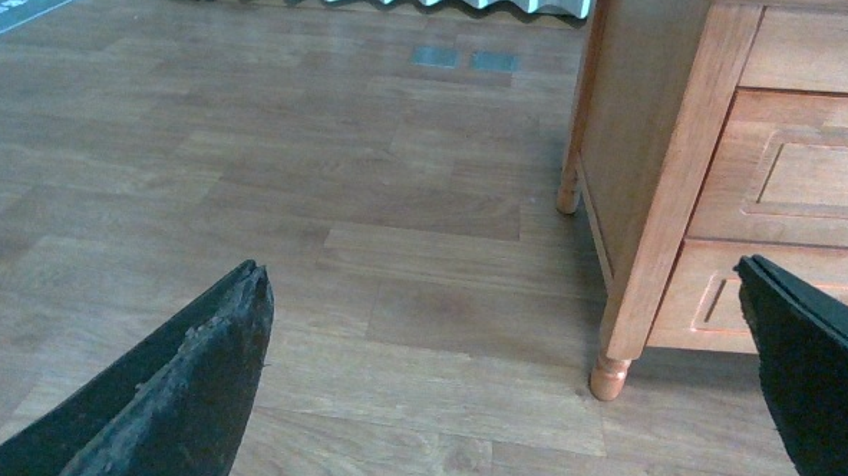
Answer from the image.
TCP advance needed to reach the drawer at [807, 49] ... 31.7 centimeters
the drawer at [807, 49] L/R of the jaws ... right
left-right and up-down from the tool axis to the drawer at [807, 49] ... 25.3 centimeters right / 6.2 centimeters down
